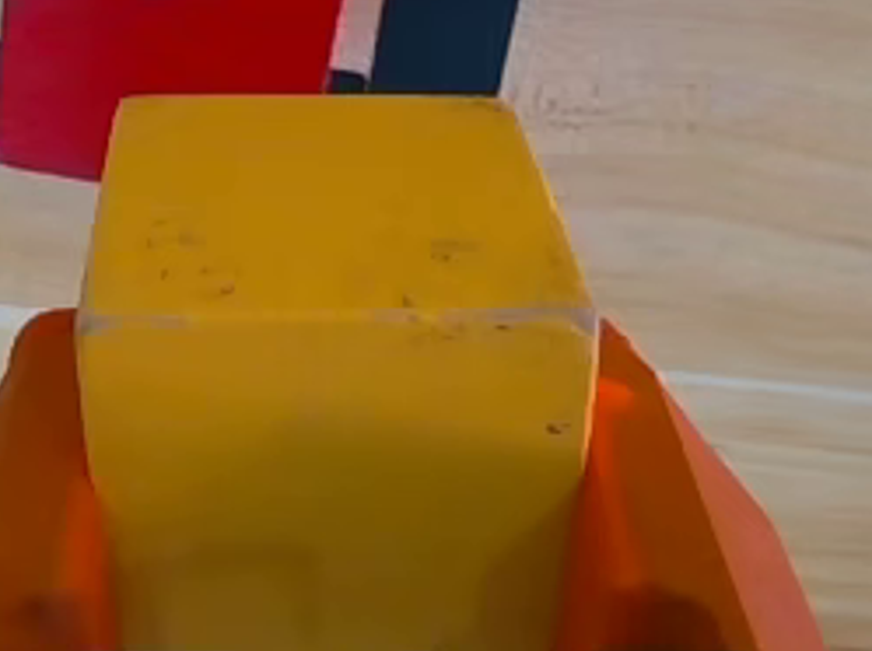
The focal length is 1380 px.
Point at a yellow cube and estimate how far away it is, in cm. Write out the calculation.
Pixel: (337, 323)
Edges: (82, 385), (590, 385)
Span in pixels = 590 - 82 = 508 px
Actual span: about 4.1 cm
Distance from the camera = focal length * actual span / span in pixels = 1380 * 4.1 / 508 = 11.1 cm
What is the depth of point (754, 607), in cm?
10.0
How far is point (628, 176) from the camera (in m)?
0.217
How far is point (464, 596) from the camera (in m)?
0.123
